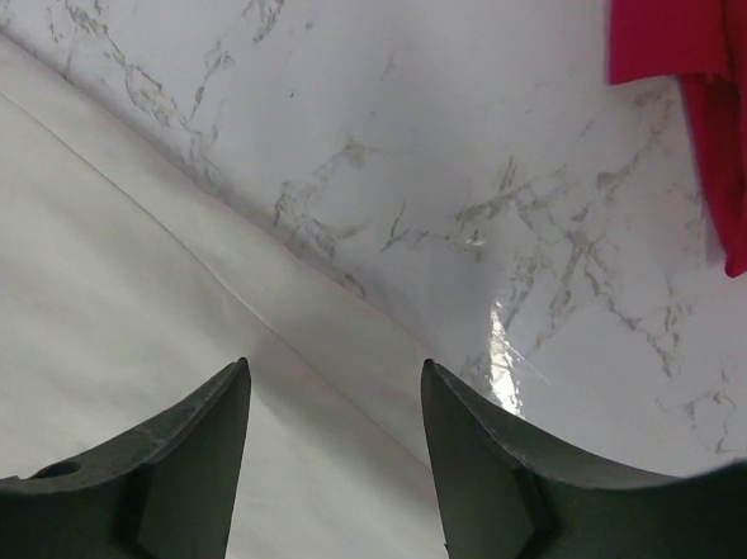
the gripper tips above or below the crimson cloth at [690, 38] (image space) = below
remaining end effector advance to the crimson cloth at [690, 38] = 5.2 centimetres
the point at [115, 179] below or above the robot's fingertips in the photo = above
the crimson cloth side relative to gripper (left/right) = right
